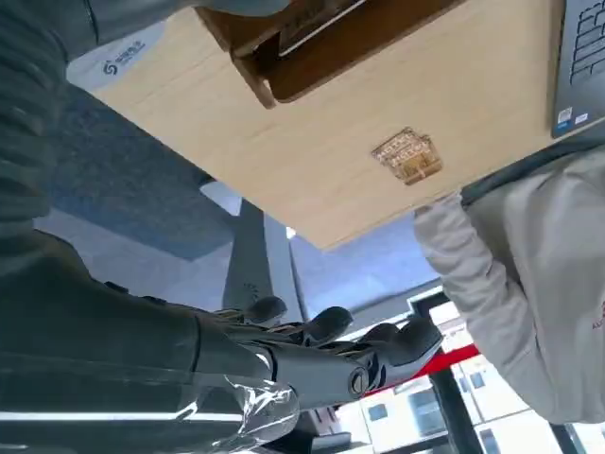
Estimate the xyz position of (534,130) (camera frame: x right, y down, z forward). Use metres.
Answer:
(0.312, -0.130, 0.528)

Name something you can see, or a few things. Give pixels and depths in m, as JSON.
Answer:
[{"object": "blue logo", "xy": [114, 60], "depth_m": 0.285}]

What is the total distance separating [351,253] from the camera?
245.9 centimetres

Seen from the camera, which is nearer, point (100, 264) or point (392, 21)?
point (392, 21)

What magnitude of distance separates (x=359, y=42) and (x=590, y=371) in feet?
2.71

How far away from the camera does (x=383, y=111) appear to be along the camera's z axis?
1.417ft

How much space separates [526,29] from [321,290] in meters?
2.54

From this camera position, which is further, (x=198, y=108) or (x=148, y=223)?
(x=148, y=223)

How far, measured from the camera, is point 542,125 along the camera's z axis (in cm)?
52.2

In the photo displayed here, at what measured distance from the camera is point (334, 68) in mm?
199

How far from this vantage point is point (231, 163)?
448mm

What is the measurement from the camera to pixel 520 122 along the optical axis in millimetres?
508

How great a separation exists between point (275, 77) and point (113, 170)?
1397 millimetres

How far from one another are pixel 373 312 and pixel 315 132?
311.4 cm

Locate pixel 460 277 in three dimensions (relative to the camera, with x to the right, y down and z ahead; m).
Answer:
(0.332, 0.106, 0.836)

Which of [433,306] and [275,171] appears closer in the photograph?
[275,171]

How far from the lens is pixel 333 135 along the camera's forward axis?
447 millimetres

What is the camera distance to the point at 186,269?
2.13 m
